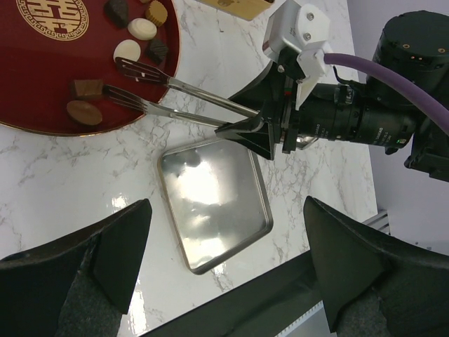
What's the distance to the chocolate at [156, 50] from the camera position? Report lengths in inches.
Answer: 14.7 in
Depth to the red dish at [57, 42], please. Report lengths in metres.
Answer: 0.309 m
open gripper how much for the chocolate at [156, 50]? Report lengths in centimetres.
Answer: 2.7 cm
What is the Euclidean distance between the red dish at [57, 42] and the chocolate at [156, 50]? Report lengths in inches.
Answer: 4.6 in
